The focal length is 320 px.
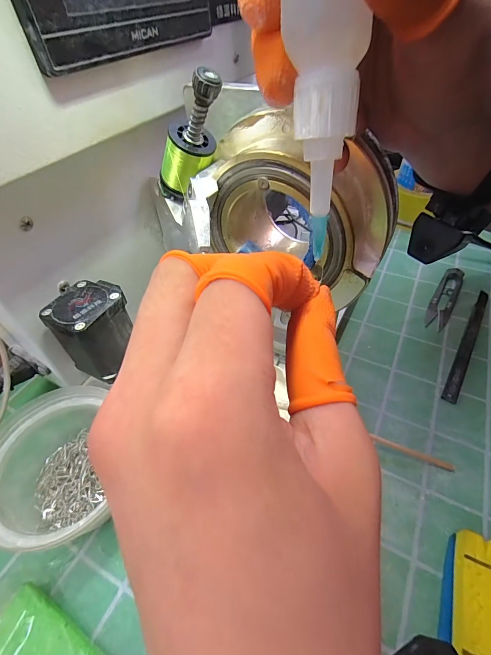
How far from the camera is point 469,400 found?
0.273m

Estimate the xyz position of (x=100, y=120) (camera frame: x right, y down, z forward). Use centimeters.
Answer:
(-8.2, -11.8, 18.4)

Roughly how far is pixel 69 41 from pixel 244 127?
0.090 metres

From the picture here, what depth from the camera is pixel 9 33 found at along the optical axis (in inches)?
5.42

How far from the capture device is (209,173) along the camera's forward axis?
184mm

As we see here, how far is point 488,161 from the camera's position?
0.665 feet

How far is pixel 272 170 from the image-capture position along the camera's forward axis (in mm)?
164

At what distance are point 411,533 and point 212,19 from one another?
374mm

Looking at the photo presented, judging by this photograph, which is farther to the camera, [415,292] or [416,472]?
[415,292]

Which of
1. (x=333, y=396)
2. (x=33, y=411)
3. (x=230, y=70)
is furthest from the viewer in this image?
(x=230, y=70)

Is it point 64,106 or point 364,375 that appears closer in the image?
point 64,106

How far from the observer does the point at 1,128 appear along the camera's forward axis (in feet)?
0.477

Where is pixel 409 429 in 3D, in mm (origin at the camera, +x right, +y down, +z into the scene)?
(131, 82, 258)

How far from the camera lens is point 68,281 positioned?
0.236 m

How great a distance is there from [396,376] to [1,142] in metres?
0.315

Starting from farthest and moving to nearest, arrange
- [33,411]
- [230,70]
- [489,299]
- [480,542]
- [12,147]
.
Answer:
[489,299], [230,70], [33,411], [480,542], [12,147]

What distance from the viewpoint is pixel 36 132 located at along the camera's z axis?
15.7 cm

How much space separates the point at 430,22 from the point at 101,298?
0.686 feet

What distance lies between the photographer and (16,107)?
147 mm

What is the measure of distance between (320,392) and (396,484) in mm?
181

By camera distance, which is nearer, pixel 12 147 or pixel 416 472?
pixel 12 147

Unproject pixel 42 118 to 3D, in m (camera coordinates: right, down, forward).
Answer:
(-0.100, -0.102, 0.158)

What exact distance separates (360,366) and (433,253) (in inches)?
4.67
